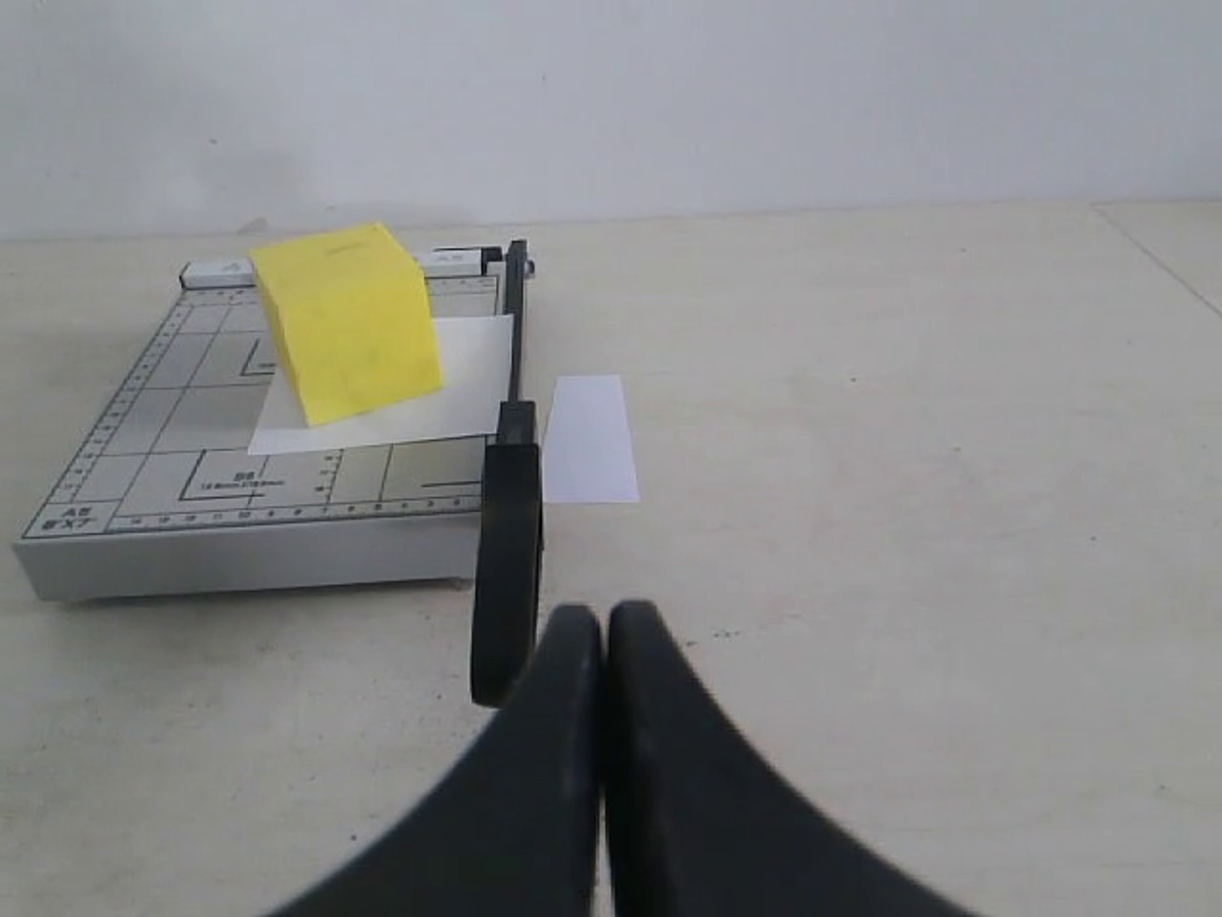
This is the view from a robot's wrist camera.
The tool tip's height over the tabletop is 17.8 centimeters.
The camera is 27.4 centimeters above the tabletop.
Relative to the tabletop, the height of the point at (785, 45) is 11.5 centimeters.
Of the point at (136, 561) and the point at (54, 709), the point at (136, 561) is higher.
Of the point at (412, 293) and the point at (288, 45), the point at (412, 293) is lower.
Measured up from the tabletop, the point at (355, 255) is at 9.8 centimeters.
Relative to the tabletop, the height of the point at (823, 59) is 10.5 centimeters.
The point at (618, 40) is 12.2 centimeters above the tabletop.
